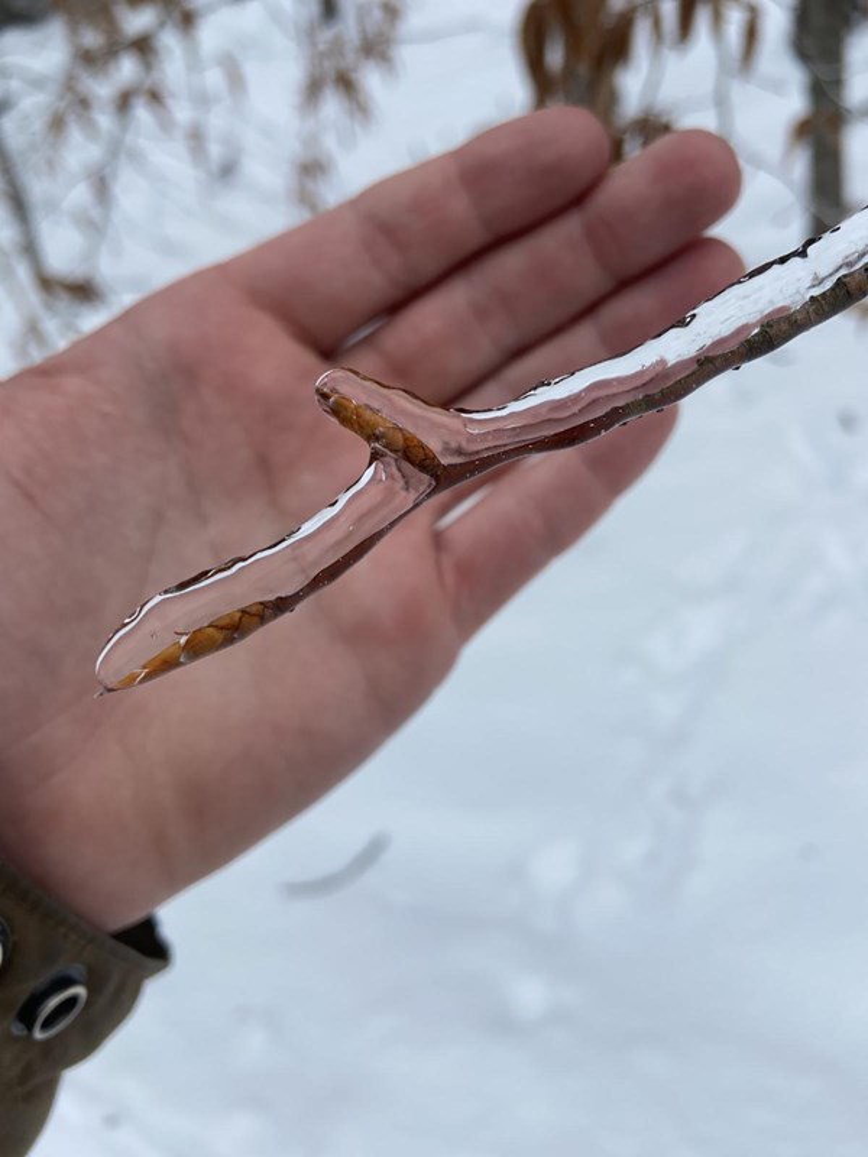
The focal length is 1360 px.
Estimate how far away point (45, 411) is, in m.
0.278
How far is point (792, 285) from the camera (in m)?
0.178
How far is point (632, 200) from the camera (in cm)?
29.8
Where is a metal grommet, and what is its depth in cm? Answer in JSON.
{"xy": [52, 1005], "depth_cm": 24.8}
